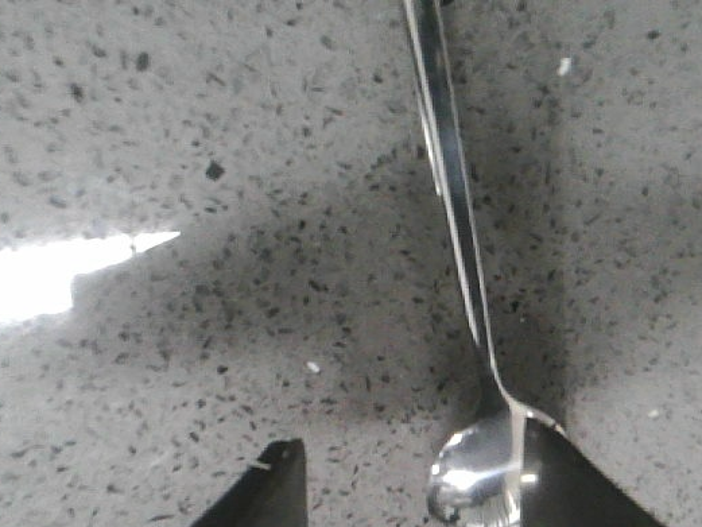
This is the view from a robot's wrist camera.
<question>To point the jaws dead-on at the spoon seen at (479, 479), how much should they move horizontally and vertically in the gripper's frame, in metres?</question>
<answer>The sideways and vertical offset from the gripper's axis to the spoon seen at (479, 479) is 0.014 m right and 0.022 m down.</answer>
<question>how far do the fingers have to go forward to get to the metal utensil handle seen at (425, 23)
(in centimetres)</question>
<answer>The metal utensil handle seen at (425, 23) is 4.1 cm ahead.</answer>
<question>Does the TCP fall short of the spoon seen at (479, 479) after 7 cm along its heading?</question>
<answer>No.</answer>
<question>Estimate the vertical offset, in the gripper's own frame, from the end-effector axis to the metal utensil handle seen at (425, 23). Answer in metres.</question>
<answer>The up/down offset of the metal utensil handle seen at (425, 23) from the tool axis, in the gripper's frame, is 0.077 m up.</answer>
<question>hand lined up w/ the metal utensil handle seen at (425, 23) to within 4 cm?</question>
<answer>No.</answer>
